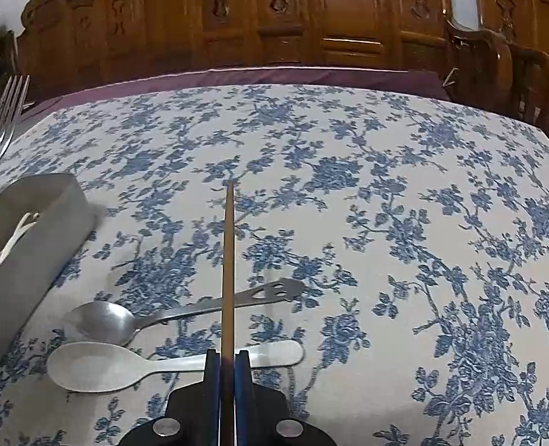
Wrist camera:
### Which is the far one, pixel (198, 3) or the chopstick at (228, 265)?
Between the chopstick at (228, 265) and pixel (198, 3), the one that lies farther from the camera is pixel (198, 3).

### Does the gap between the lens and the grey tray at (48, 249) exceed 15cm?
Yes

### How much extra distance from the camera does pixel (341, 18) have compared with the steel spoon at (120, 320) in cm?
Pixel (341, 18) is farther from the camera than the steel spoon at (120, 320) by 78.7cm.

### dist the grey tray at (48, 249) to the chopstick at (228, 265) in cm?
Straight-line distance, the grey tray at (48, 249) to the chopstick at (228, 265): 18.5cm.

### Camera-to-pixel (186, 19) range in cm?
The z-distance from the camera to pixel (186, 19) is 113.1cm.

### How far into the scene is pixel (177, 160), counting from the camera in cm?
The image puts pixel (177, 160) at a depth of 37.8cm.

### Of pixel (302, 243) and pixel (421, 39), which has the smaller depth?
Comparing pixel (302, 243) and pixel (421, 39), the smaller distance from the camera belongs to pixel (302, 243).

